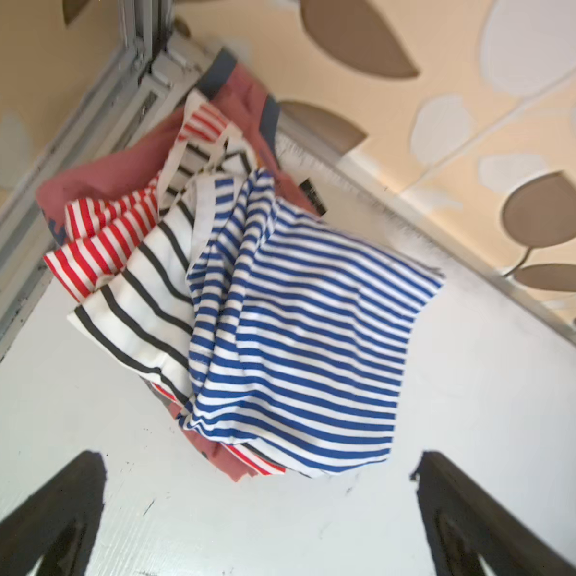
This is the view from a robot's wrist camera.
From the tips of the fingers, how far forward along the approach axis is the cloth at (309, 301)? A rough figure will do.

152 millimeters.

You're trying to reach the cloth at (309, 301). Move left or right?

Right.

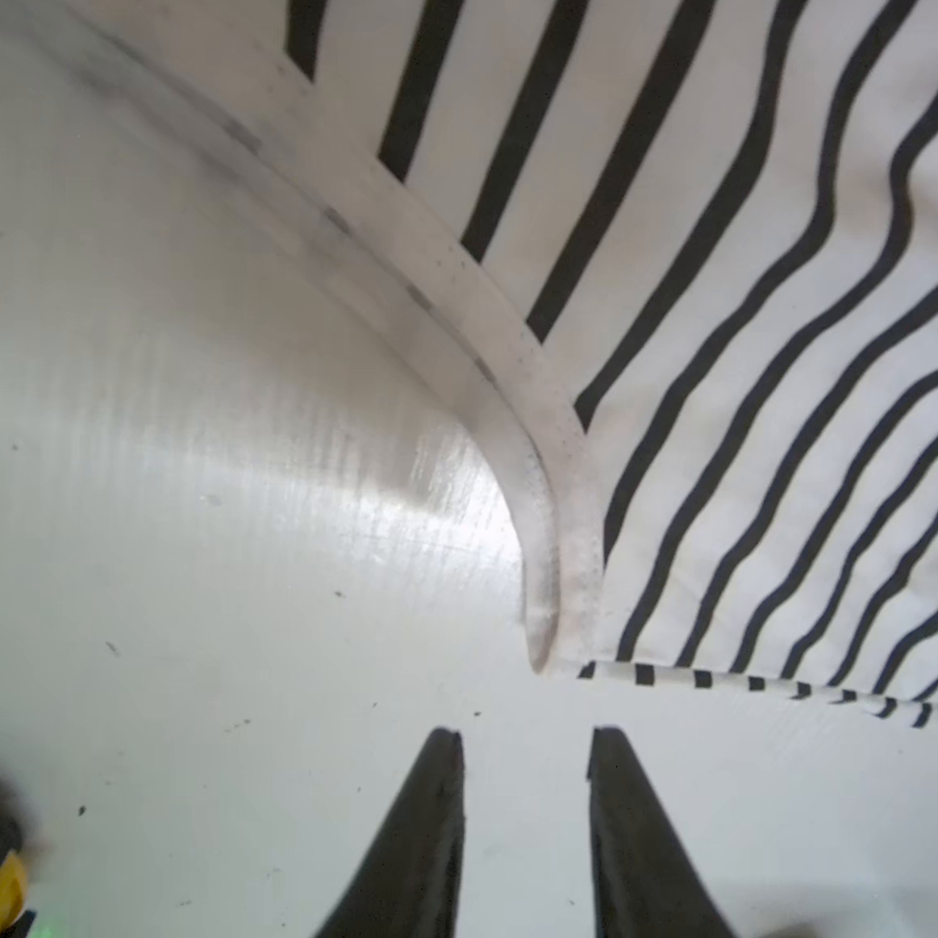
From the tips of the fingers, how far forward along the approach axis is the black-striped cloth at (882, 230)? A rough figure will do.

58 millimeters.

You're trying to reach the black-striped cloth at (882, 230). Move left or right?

Right.

